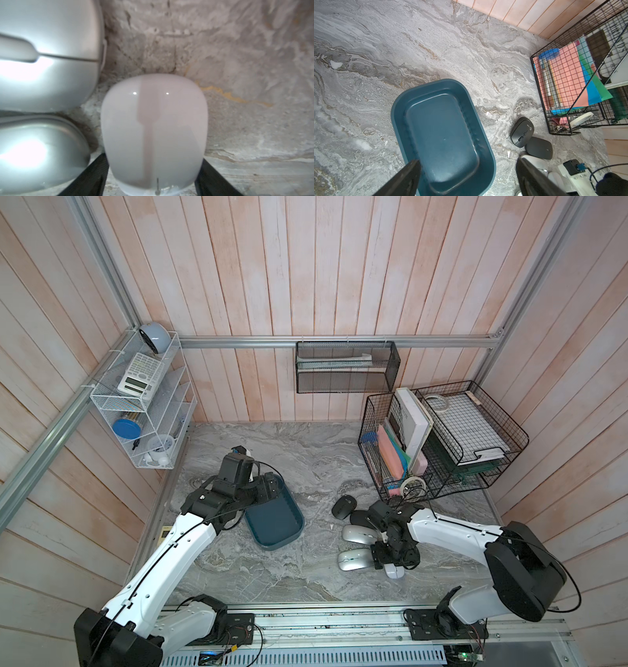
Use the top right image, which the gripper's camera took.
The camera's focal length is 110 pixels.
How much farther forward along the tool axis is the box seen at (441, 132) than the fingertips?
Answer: About 155 mm along the axis.
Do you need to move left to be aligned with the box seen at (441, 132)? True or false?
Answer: true
